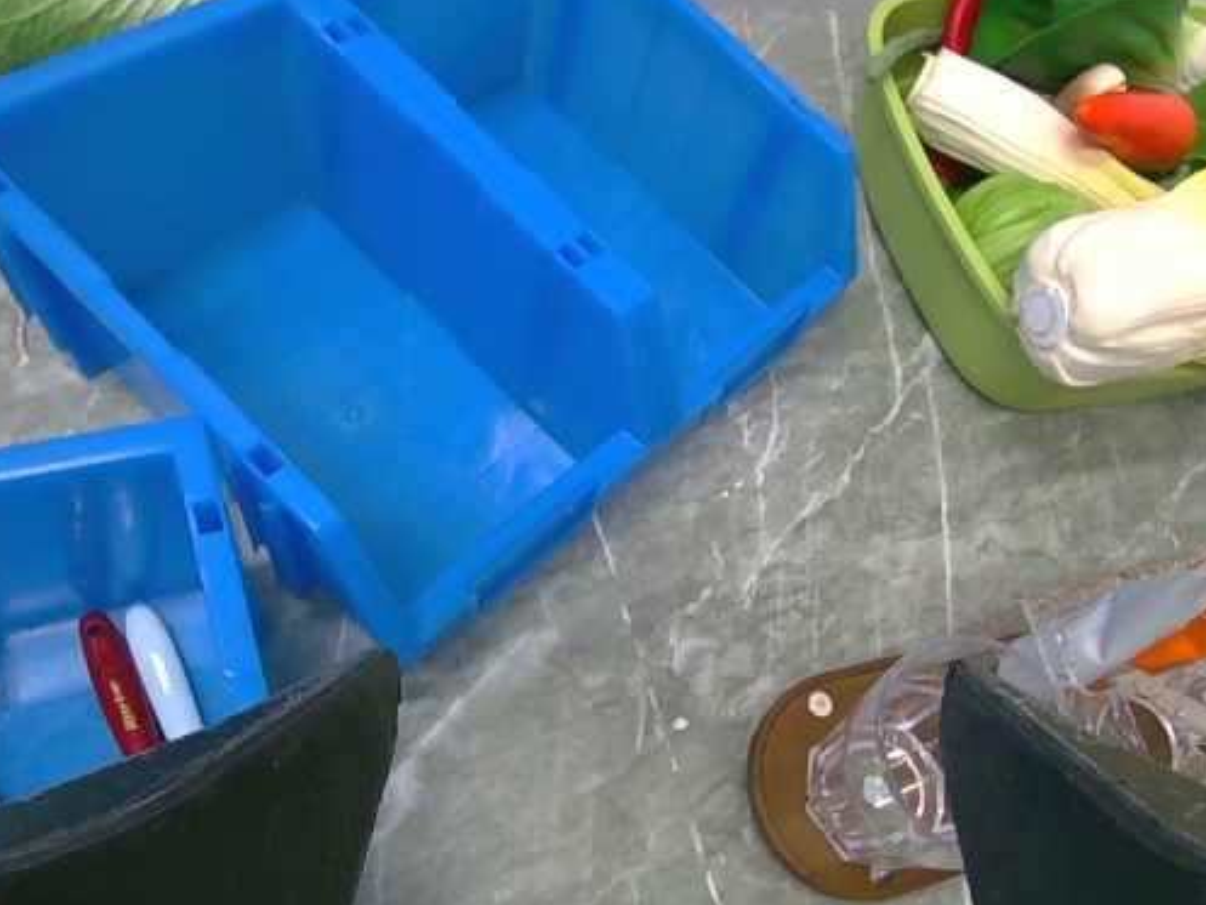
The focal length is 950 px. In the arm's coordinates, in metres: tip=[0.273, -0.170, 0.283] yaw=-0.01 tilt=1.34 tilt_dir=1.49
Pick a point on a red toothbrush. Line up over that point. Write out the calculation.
Red toothbrush: at (117, 687)
Going straight down, the gripper lands at: (488, 885)
Offset right in the image ≈ -0.147 m
Offset up in the image ≈ 0.062 m
Image right, in the arm's axes = (cos(yaw), sin(yaw)) = (cos(-0.01), sin(-0.01)) = (1.000, -0.010)
Image up, in the arm's axes = (-sin(yaw), cos(yaw)) = (0.010, 1.000)
Move = offset right × image right + offset up × image up = -0.147 × (1.000, -0.010) + 0.062 × (0.010, 1.000) = (-0.146, 0.063) m
Goal = tip + move = (0.273, -0.170) + (-0.146, 0.063) = (0.127, -0.107) m
Distance to move = √((-0.146)² + 0.063²) = 0.159 m
Lined up already (within 0.02 m)? 0.159 ≥ 0.02, so no
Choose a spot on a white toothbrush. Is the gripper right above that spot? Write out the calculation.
White toothbrush: at (151, 644)
Going straight down, the gripper lands at: (488, 885)
Offset right in the image ≈ -0.139 m
Offset up in the image ≈ 0.080 m
Image right, in the arm's axes = (cos(yaw), sin(yaw)) = (cos(-0.01), sin(-0.01)) = (1.000, -0.010)
Image up, in the arm's axes = (-sin(yaw), cos(yaw)) = (0.010, 1.000)
Move = offset right × image right + offset up × image up = -0.139 × (1.000, -0.010) + 0.080 × (0.010, 1.000) = (-0.138, 0.081) m
Goal = tip + move = (0.273, -0.170) + (-0.138, 0.081) = (0.135, -0.089) m
Distance to move = √((-0.138)² + 0.081²) = 0.160 m
Lined up (within 0.02 m)? 0.160 ≥ 0.02, so no
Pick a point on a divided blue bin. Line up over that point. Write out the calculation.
Divided blue bin: at (447, 243)
Going straight down, the gripper lands at: (488, 885)
Offset right in the image ≈ -0.054 m
Offset up in the image ≈ 0.256 m
Image right, in the arm's axes = (cos(yaw), sin(yaw)) = (cos(-0.01), sin(-0.01)) = (1.000, -0.010)
Image up, in the arm's axes = (-sin(yaw), cos(yaw)) = (0.010, 1.000)
Move = offset right × image right + offset up × image up = -0.054 × (1.000, -0.010) + 0.256 × (0.010, 1.000) = (-0.051, 0.257) m
Goal = tip + move = (0.273, -0.170) + (-0.051, 0.257) = (0.222, 0.087) m
Distance to move = √((-0.051)² + 0.257²) = 0.262 m
Lined up already (within 0.02 m)? 0.262 ≥ 0.02, so no
